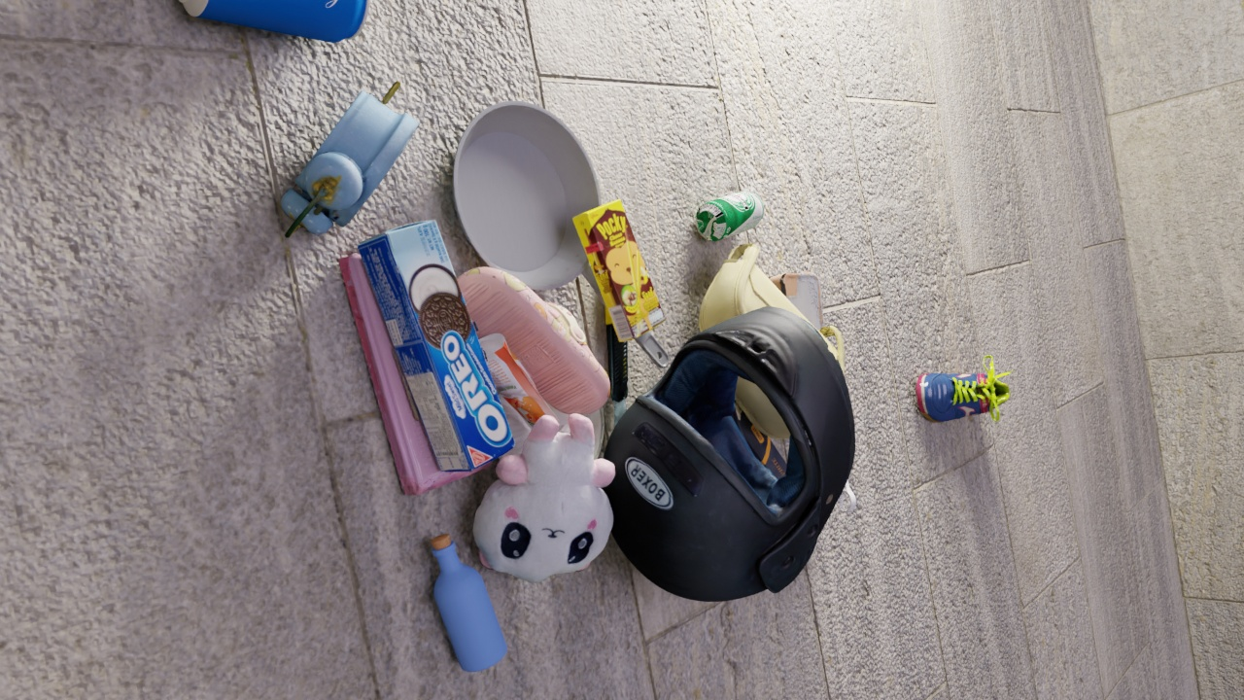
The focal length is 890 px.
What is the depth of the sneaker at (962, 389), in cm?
157.3
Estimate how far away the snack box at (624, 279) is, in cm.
99.2
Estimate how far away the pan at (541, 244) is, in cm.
98.6
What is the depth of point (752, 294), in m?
1.103
